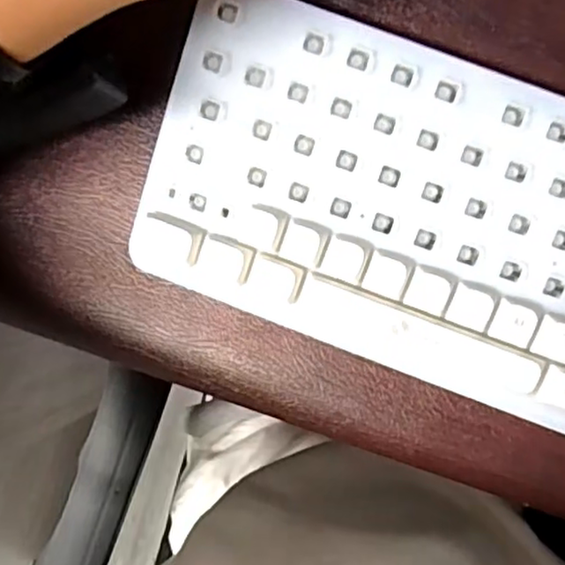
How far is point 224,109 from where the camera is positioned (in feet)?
0.919

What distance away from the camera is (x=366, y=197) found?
0.274 m

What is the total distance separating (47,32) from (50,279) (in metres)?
0.132

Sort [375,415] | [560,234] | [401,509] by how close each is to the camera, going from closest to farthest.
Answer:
[560,234], [375,415], [401,509]

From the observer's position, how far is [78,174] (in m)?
0.313

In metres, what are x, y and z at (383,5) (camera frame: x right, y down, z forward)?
(0.045, -0.119, 0.289)

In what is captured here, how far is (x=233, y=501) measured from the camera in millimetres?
333

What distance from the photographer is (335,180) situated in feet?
0.902

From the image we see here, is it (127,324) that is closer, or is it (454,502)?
(127,324)

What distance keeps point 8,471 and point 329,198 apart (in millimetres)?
649

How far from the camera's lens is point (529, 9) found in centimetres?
28.0

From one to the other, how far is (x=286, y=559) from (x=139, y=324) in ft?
0.415

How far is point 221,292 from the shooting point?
286mm

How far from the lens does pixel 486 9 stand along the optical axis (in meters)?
0.283

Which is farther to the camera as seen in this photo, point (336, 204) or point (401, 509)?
point (401, 509)

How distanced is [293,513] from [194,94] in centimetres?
20.6

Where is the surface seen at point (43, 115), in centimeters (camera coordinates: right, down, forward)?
(-9.3, -6.5, 26.5)

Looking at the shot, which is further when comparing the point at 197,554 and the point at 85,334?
the point at 85,334

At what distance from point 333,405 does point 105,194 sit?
0.145m

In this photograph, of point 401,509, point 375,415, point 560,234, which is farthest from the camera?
point 401,509

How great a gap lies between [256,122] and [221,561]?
0.606 feet

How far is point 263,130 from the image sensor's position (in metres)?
0.278

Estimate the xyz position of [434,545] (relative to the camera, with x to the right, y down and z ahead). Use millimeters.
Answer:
(76, 131, 313)
